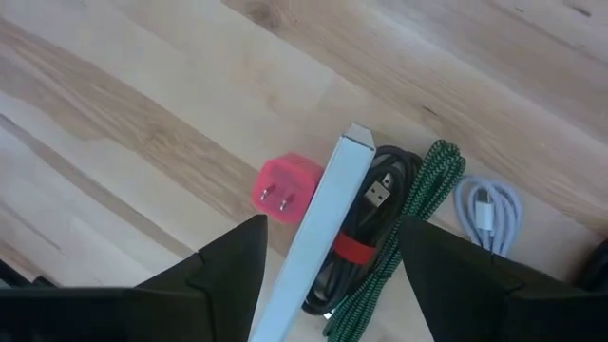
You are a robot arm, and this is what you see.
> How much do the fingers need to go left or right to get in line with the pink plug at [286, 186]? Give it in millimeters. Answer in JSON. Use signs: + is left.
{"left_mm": 22}
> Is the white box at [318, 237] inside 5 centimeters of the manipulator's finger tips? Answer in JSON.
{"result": true}
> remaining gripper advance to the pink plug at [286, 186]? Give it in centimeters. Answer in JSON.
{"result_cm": 7.1}
